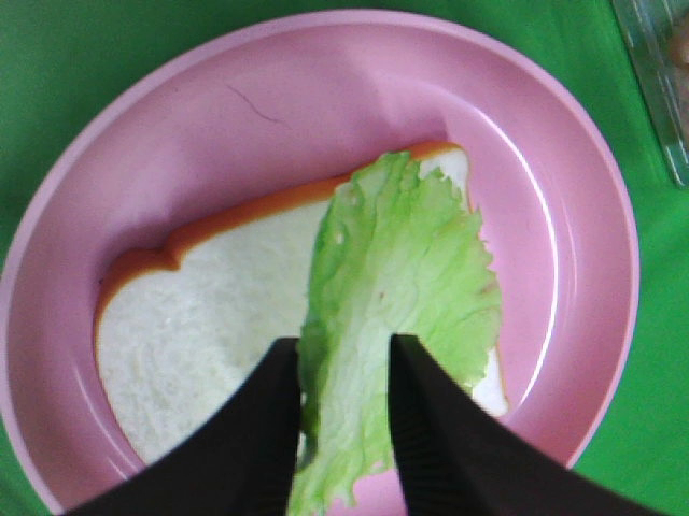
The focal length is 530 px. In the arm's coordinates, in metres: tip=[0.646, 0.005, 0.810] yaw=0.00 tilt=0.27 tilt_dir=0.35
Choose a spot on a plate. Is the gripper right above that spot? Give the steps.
Plate: pixel (283, 102)
Going straight down, the gripper lands at: (300, 295)
Offset right in the picture ≈ -0.003 m
Offset up in the picture ≈ 0.058 m
Picture right, in the arm's axes = (cos(yaw), sin(yaw)) = (cos(0.00), sin(0.00)) = (1.000, 0.000)
Picture up, in the arm's axes = (-sin(yaw), cos(yaw)) = (0.000, 1.000)
Move = offset right × picture right + offset up × picture up = -0.003 × (1.000, 0.000) + 0.058 × (0.000, 1.000) = (-0.003, 0.058) m
Goal = tip + move = (0.646, 0.005) + (-0.003, 0.058) = (0.643, 0.063) m
Distance to move = √((-0.003)² + 0.058²) = 0.058 m
Lined up (within 0.02 m)? 0.058 ≥ 0.02, so no
